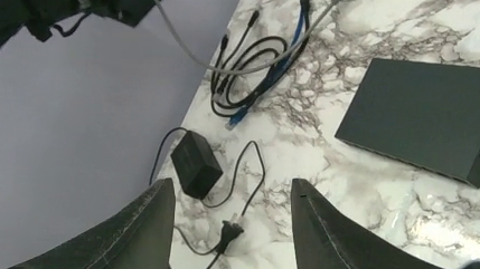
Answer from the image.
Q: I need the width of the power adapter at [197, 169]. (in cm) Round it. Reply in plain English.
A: The width across the power adapter at [197, 169] works out to 6 cm.
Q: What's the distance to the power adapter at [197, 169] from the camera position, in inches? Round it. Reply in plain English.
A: Relative to the camera, the power adapter at [197, 169] sits at a depth of 25 in.
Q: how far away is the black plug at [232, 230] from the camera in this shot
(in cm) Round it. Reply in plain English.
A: The black plug at [232, 230] appears at a camera distance of 56 cm.
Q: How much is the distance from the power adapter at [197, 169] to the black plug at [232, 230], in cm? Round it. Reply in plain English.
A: From the power adapter at [197, 169] to the black plug at [232, 230] it is 12 cm.
